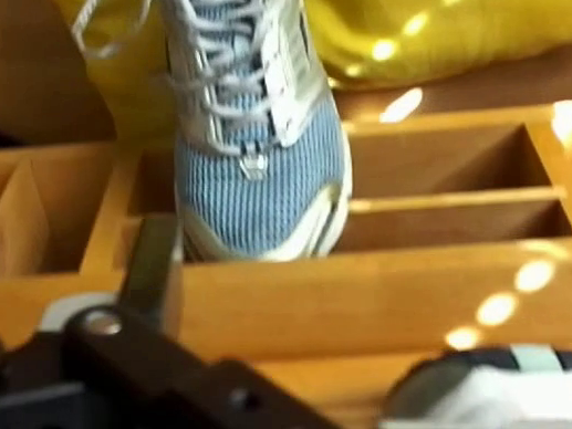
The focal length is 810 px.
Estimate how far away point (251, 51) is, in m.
0.431
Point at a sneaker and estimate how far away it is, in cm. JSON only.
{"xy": [263, 147], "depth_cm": 43.3}
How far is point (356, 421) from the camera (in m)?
0.309
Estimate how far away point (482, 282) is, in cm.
33.4
